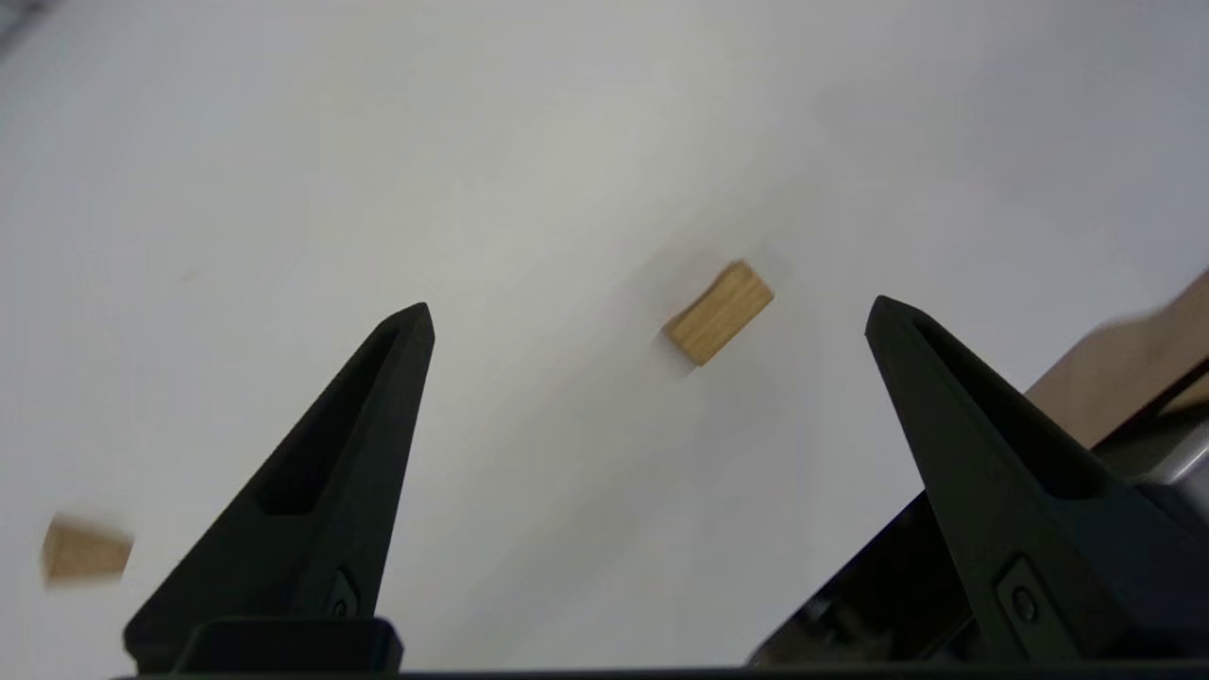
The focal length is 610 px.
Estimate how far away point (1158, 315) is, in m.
0.399
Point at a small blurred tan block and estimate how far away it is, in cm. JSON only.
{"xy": [86, 550], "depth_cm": 35.6}
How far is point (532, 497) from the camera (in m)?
0.381
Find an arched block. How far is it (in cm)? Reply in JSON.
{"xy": [717, 313], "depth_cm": 34.0}
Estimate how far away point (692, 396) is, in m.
0.380
